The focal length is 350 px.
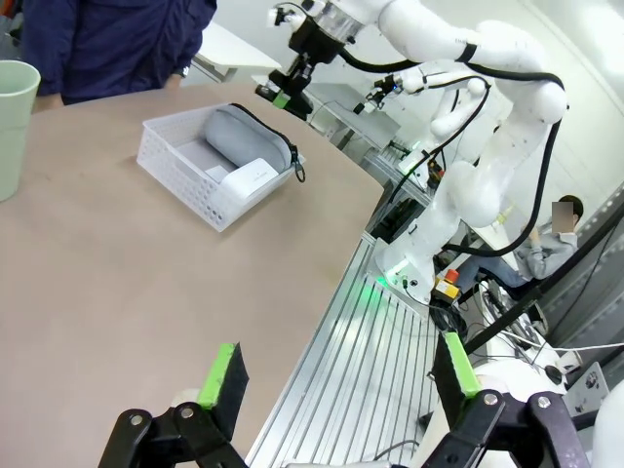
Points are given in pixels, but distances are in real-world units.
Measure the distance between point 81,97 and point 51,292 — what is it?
49.6 cm

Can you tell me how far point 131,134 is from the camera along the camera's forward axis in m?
0.575

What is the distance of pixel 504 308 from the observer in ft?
3.547

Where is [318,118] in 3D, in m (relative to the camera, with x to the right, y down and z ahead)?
(0.038, -0.729, 2.050)

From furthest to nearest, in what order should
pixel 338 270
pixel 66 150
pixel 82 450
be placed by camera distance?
pixel 338 270
pixel 66 150
pixel 82 450

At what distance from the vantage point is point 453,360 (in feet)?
0.357

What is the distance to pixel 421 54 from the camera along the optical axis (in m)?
0.516

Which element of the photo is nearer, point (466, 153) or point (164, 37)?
point (164, 37)

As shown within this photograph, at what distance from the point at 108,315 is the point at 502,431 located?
382mm

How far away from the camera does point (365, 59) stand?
325.7 centimetres

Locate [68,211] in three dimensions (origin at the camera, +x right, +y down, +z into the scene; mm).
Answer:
(-322, -37, 390)

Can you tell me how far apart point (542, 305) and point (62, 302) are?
3553 mm

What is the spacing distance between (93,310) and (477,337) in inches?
24.31

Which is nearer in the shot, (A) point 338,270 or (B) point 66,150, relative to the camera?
(B) point 66,150

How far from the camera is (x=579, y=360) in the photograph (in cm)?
99.9

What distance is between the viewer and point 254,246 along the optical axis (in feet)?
1.872

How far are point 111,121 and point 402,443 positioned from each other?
833 millimetres

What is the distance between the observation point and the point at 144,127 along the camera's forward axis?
0.492 m

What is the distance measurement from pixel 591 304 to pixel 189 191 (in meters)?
3.169

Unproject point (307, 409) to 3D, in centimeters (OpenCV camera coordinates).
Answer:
(-0.8, 29.6, 56.5)

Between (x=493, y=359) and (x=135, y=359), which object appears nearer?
(x=135, y=359)

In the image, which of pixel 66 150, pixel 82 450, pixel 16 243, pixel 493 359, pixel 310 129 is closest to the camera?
pixel 82 450

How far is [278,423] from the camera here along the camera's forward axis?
0.518 m
